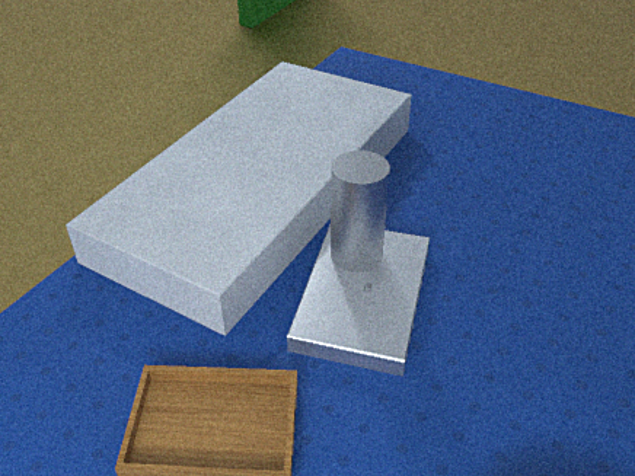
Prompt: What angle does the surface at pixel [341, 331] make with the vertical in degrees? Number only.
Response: 90

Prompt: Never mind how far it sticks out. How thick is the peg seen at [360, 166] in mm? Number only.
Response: 31

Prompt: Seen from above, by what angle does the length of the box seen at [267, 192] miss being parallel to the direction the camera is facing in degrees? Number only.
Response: 30

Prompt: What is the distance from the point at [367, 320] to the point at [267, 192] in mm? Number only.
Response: 107

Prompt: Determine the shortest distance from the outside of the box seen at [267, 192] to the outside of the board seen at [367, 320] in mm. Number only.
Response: 9

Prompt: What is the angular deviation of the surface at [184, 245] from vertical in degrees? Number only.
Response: 90

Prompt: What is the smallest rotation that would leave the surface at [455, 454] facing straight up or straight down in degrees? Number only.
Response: 0

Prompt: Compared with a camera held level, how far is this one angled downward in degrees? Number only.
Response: 41

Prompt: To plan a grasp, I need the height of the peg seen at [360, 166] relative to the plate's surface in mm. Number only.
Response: 64

